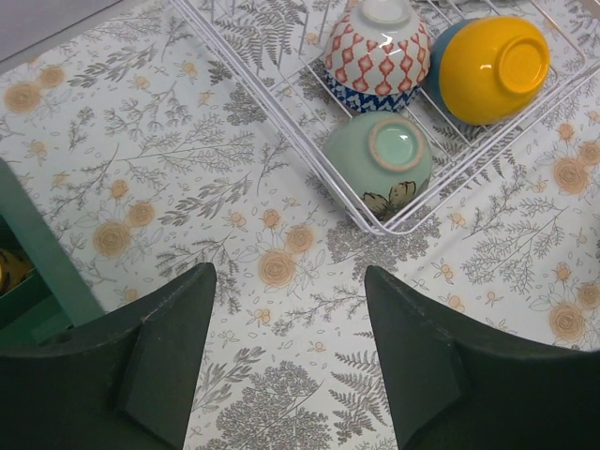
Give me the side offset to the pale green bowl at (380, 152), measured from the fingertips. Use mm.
81 millimeters right, more or less.

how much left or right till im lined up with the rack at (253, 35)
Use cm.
4.9 centimeters left to line up with the rack at (253, 35).

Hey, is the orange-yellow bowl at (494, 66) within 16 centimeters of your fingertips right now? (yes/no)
No.

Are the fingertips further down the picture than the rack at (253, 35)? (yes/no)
Yes.

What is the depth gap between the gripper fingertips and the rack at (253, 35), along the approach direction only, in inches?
About 15.3 inches, forward only.

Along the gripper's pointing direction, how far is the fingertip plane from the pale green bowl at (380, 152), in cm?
18.9 centimeters from the fingertips.

